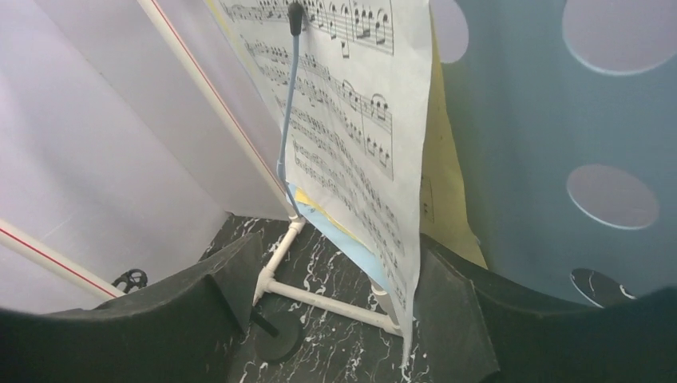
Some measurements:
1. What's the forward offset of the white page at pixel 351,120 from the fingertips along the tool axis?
The approach-axis offset between the TCP and the white page at pixel 351,120 is 0.038 meters.
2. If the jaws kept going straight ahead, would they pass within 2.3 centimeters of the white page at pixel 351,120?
No.
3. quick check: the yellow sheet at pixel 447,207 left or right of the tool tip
For alignment with the yellow sheet at pixel 447,207, the direction of travel is right.
